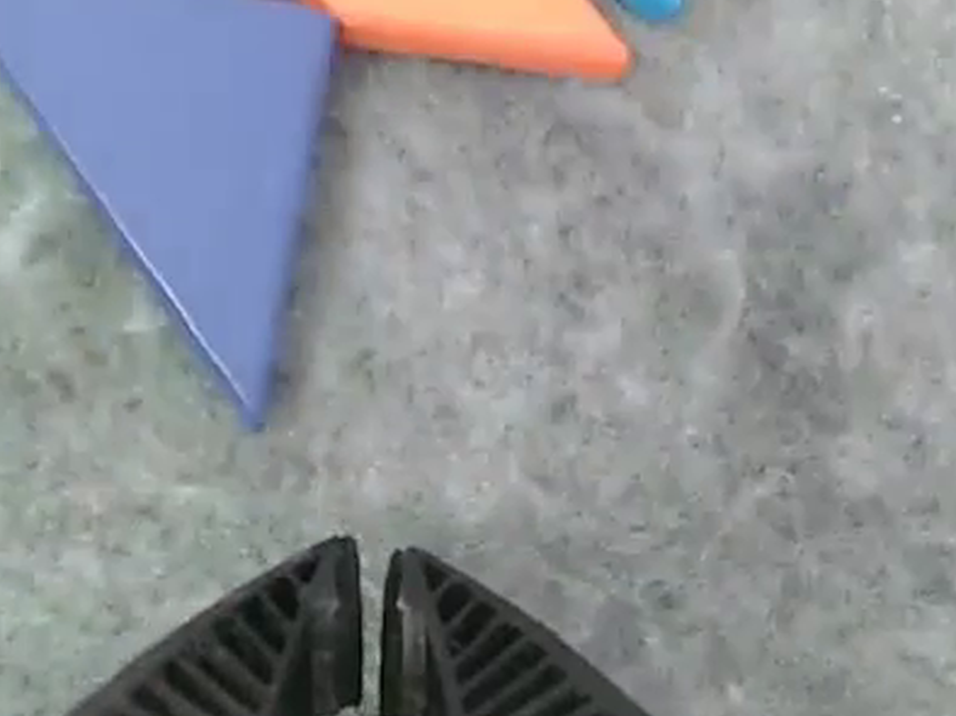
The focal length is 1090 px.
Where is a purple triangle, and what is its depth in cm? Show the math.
Pixel: (175, 88)
Opposite edges: (79, 173), (312, 10)
Apparent size = √((312 - 79)² + (173 - 10)²) = 284 px
True size ≈ 3.2 cm
Depth = focal length · true size / apparent size = 1090 · 3.2 / 284 = 12.3 cm
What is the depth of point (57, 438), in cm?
12.5
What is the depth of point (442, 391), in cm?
13.6
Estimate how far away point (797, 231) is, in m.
0.15
